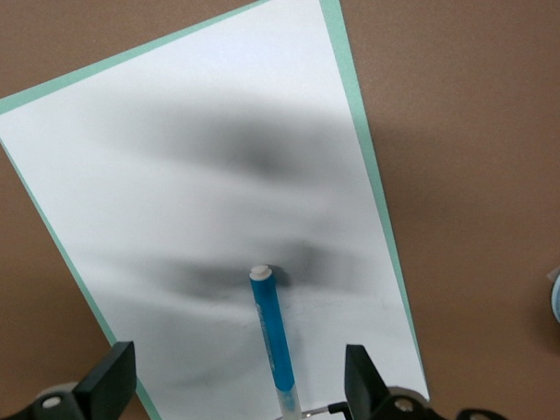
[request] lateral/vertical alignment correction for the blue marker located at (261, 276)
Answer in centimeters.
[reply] Right by 0.8 cm / up by 1.6 cm.
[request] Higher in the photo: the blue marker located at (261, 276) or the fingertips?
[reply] The blue marker located at (261, 276).
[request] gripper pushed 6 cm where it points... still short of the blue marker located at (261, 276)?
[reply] Yes.
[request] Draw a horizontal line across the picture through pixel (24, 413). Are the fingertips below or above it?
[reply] Above.
